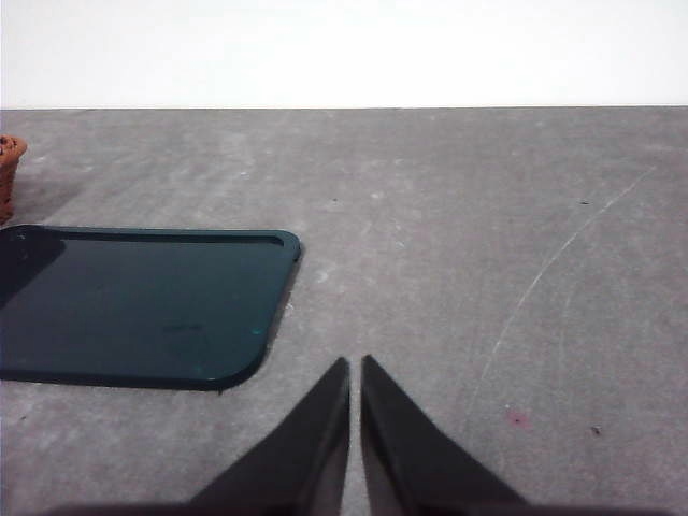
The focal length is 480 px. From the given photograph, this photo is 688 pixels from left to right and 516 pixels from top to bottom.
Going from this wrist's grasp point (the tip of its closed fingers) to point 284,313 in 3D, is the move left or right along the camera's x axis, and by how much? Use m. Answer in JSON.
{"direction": "left", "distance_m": 0.047}

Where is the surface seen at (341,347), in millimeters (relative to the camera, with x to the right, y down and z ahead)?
(-7, 56, 295)

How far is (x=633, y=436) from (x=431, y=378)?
101 mm

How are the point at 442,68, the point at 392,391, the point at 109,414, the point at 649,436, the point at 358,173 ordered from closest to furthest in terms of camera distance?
the point at 392,391, the point at 649,436, the point at 109,414, the point at 358,173, the point at 442,68

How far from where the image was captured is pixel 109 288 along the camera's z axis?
0.35 m

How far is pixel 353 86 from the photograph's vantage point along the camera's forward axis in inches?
26.65

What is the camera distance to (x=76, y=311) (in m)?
0.33

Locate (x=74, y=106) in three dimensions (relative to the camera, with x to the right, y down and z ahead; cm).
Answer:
(-42.2, -22.8, 73.9)

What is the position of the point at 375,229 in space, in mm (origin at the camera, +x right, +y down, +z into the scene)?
(20, -23, 411)

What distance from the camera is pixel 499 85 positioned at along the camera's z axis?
65.5 cm

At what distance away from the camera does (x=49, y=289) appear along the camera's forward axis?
35.2 cm

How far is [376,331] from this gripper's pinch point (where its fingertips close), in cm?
18.4

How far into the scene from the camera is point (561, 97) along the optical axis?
25.81 inches

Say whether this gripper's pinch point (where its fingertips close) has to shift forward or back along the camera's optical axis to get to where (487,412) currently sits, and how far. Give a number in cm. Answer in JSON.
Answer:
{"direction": "forward", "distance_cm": 12.8}

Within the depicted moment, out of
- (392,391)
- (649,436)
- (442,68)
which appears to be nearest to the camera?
(392,391)

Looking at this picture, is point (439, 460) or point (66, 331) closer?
point (439, 460)

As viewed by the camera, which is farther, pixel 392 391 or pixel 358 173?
pixel 358 173

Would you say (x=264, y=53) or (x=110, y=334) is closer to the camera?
(x=110, y=334)

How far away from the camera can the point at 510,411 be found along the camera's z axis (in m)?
0.25

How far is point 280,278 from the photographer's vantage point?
348mm

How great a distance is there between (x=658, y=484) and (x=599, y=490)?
2.7cm

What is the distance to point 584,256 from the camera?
0.37 m

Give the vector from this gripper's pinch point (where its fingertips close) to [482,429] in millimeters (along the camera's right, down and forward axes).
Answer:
(64, 57, 120)

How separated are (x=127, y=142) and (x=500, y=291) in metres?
0.50

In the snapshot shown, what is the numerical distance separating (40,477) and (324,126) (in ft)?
1.66

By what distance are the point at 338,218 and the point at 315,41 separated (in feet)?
1.11

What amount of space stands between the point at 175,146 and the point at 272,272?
319 millimetres
